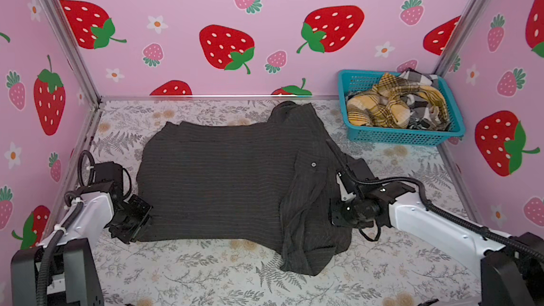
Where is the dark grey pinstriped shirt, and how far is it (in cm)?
(275, 185), 93.2 cm
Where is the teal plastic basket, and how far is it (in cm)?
(349, 81), 119.0 cm
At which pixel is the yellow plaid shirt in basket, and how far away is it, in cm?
(384, 104), 107.8 cm
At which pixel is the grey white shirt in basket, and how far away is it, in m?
(421, 114), 1.021 m
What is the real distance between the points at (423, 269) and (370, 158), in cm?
33.9
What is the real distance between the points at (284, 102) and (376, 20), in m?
0.39
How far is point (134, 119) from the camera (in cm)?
117.8
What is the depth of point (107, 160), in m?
1.07
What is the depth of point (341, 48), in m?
1.12
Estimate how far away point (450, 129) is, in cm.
106.5
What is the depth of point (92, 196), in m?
0.63
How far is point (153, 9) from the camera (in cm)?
101.3
